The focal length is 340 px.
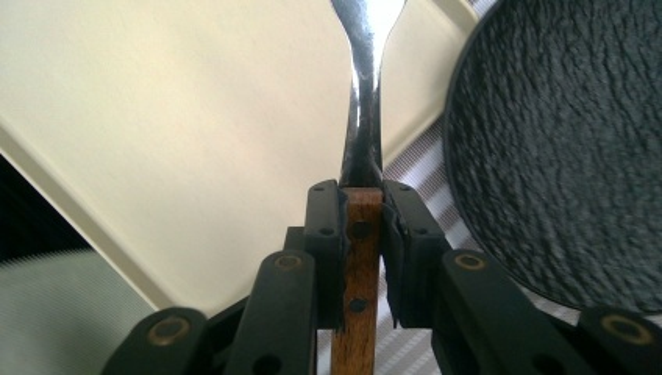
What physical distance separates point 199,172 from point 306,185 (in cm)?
7.2

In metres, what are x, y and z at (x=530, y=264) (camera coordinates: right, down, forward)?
(0.120, 0.046, 0.202)

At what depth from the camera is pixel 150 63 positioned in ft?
0.722

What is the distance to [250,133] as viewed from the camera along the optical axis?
8.67 inches

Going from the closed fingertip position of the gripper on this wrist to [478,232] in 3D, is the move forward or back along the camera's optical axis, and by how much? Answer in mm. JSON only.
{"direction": "forward", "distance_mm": 84}

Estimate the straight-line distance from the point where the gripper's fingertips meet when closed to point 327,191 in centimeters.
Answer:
2.0

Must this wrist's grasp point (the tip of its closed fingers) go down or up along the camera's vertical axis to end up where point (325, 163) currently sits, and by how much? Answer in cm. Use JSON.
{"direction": "up", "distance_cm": 2.4}

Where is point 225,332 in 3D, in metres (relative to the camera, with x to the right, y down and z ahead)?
(-0.020, 0.028, 0.065)

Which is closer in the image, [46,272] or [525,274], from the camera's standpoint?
[525,274]

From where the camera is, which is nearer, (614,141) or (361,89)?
(361,89)

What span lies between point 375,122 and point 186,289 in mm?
194

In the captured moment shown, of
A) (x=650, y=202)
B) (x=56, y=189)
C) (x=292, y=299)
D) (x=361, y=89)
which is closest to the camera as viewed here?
(x=292, y=299)

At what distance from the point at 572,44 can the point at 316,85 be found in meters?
0.153

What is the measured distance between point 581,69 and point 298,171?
18.0 cm

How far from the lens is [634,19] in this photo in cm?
19.2

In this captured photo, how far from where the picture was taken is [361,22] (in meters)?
0.086

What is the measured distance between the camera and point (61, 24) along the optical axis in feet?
0.723

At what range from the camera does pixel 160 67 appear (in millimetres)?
220

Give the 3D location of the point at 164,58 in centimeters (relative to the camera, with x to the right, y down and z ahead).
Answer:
(-10.7, -8.5, 22.0)

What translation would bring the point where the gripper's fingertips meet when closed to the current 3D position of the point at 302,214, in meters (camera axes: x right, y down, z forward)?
(-0.027, 0.009, 0.110)

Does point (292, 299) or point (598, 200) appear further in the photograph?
point (598, 200)

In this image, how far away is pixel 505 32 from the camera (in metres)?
0.190

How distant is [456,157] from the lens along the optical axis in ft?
0.640

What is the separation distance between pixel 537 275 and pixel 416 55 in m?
0.153

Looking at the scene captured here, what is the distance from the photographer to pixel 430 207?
0.721 feet

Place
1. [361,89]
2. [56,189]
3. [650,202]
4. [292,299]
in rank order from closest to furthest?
[292,299], [361,89], [650,202], [56,189]

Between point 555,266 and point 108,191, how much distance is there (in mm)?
289
